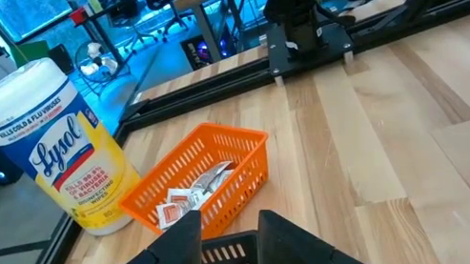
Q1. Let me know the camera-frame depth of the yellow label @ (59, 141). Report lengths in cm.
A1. 33.8 cm

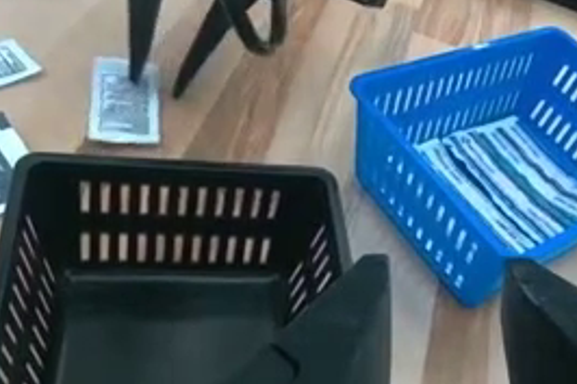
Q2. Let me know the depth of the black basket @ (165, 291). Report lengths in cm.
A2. 28.0 cm

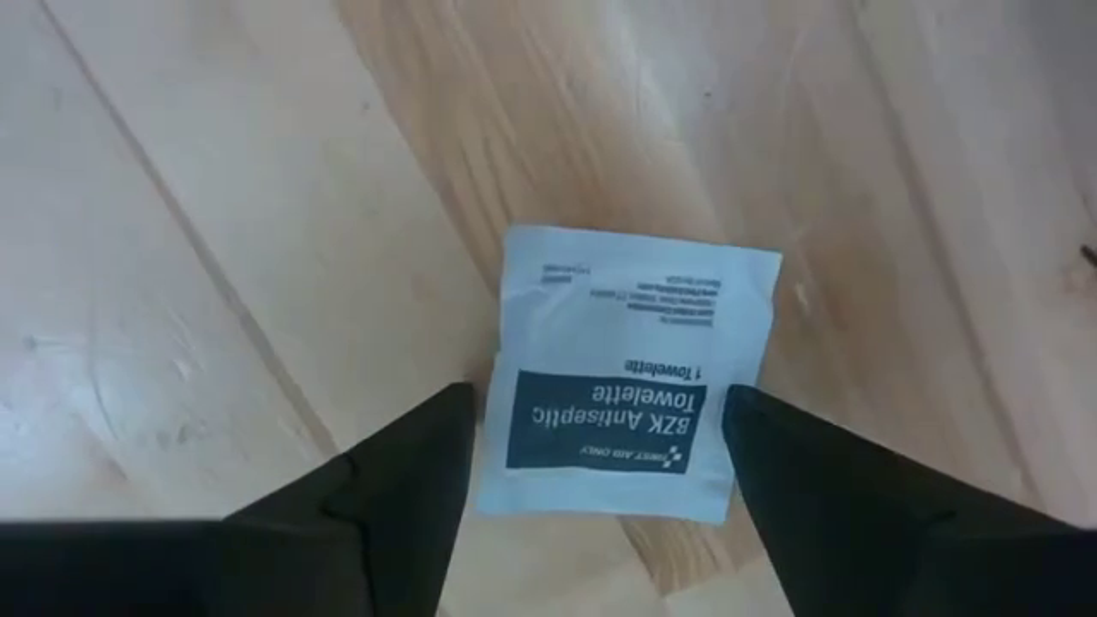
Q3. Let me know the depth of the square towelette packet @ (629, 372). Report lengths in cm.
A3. 10.3 cm

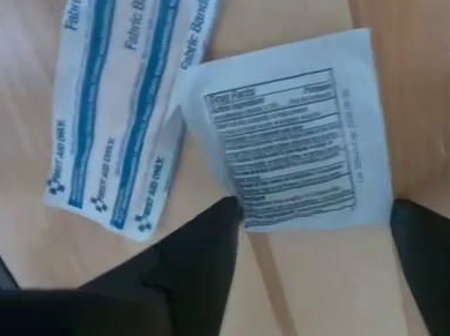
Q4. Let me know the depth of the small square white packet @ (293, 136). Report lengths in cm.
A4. 9.3 cm

